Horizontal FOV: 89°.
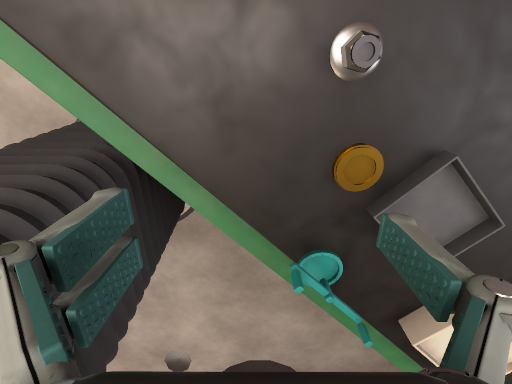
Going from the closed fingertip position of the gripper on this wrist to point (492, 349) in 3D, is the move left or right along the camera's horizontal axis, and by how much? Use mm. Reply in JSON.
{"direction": "right", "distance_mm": 58}

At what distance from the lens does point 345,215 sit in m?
0.343

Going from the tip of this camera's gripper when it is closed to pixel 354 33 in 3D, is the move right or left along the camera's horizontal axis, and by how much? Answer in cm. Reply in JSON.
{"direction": "right", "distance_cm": 9.2}

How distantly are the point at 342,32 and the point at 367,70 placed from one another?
44mm

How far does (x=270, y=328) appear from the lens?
1702 millimetres

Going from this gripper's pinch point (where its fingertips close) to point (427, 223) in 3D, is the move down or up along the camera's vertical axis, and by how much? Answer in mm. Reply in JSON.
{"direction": "down", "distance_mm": 23}

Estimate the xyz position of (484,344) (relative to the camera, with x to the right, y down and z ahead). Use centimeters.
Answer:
(5.5, 3.7, 6.4)

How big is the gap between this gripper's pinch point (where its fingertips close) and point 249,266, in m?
1.400

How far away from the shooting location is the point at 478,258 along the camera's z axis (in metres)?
0.379

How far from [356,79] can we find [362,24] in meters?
0.048

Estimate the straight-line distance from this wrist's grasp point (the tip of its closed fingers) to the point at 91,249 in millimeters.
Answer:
70

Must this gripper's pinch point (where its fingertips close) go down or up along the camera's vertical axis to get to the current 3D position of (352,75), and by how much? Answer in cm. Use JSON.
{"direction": "up", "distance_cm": 13.6}

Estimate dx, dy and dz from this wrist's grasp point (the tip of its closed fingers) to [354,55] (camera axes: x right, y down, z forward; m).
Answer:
(0.088, -0.141, 0.105)

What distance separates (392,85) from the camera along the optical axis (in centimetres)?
27.5

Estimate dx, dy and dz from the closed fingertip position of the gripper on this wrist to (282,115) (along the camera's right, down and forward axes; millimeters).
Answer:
(28, -102, 155)

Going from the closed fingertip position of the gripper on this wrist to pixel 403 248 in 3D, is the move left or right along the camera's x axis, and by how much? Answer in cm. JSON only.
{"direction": "right", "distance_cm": 6.1}

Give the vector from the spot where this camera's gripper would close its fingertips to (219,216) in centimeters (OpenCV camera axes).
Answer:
(-5.6, 1.9, 26.7)

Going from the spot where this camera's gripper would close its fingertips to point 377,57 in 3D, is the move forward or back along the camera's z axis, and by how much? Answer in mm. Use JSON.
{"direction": "forward", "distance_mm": 107}

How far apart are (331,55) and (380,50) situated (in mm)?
44

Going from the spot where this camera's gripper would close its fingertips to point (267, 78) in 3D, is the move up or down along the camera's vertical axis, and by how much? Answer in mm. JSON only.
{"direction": "up", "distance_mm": 135}
